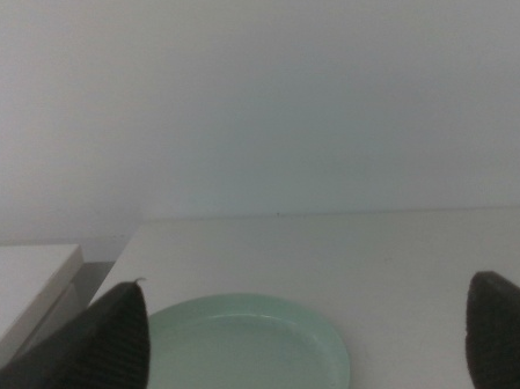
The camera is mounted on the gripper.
What's the image-vertical offset of the green bowl at (250, 342) from the gripper's line in the wrist camera? Reply in plain English.

The TCP, moving up or down in the tool frame to center on the green bowl at (250, 342), needs to go 0.206 metres down.

